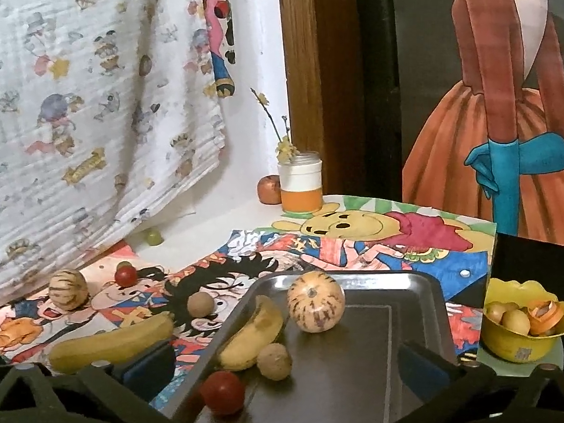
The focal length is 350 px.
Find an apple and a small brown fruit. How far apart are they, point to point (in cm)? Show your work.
Apple: pixel (270, 188), depth ~ 68.9 cm
Small brown fruit: pixel (274, 360), depth ~ 25.4 cm
Difference in the image plane ~ 22.0 cm
Depth difference = 68.9 - 25.4 = 43.5 cm
Total distance = sqrt(difference in the image plane**2 + depth difference**2) = sqrt(22.0**2 + 43.5**2) = 48.7 cm
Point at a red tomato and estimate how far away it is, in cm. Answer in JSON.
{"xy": [223, 393], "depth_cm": 22.3}
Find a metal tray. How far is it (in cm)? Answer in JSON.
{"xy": [413, 312], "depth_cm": 31.6}
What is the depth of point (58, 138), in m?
0.361
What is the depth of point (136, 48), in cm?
41.3
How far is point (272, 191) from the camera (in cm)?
68.9
